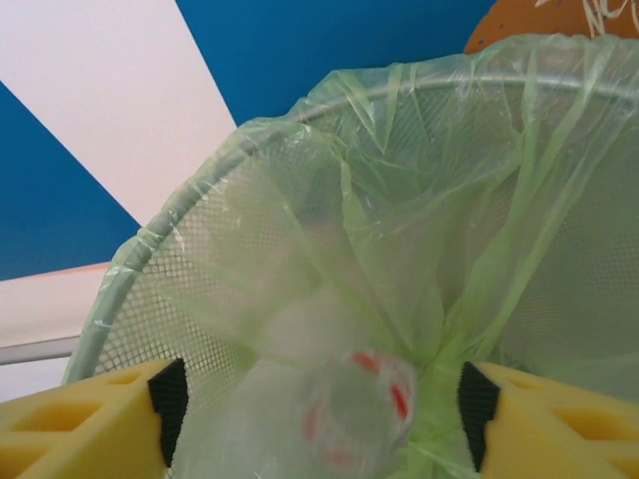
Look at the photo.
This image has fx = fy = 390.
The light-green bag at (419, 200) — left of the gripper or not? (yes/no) No.
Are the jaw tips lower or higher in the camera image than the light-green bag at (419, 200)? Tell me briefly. In the camera image, the jaw tips appear lower than the light-green bag at (419, 200).
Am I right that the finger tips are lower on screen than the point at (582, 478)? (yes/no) No.
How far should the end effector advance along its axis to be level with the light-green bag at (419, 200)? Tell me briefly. Looks like 5.7 in.
